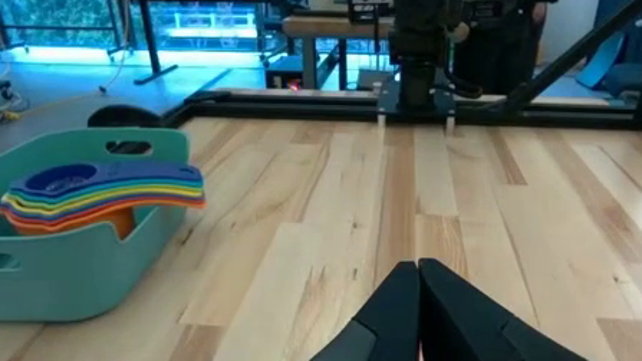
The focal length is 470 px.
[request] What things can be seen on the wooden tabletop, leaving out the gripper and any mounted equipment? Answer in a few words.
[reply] Teal bin, nested colorful plastic scoops or cups
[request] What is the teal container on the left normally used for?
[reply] Holding and carrying small items
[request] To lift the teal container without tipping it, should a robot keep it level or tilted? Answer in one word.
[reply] Level
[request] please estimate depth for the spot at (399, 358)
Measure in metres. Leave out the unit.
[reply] 0.060
